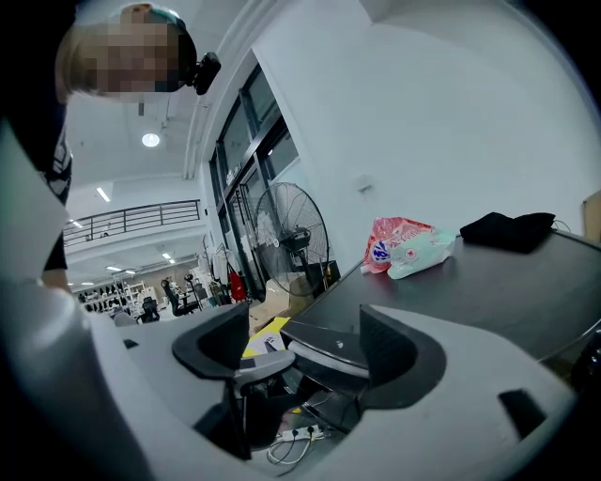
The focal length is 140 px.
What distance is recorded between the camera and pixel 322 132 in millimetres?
900

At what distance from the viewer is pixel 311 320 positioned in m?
0.260

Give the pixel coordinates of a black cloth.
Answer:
(513, 228)

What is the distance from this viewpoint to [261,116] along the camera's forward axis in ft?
6.525

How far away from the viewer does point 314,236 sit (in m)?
1.150

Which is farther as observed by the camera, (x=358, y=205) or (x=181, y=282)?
(x=181, y=282)

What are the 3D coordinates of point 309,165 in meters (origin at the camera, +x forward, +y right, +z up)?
(1.024, 0.066, 0.538)

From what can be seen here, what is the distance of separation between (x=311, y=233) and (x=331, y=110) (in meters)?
0.937

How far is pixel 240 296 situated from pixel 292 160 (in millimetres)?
2649

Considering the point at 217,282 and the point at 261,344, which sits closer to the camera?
the point at 261,344

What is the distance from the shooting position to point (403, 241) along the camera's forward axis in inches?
10.71

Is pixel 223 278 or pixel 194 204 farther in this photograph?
pixel 194 204

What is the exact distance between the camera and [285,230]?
966 mm

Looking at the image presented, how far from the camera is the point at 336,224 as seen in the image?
0.965m

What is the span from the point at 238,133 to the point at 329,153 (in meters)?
2.871

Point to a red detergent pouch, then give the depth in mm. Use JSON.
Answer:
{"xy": [396, 241], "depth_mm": 284}

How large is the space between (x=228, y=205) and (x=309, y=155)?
2.793 meters

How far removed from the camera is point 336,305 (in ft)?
0.940

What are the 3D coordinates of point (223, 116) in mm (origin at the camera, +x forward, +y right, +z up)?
(2631, -1940, 2986)
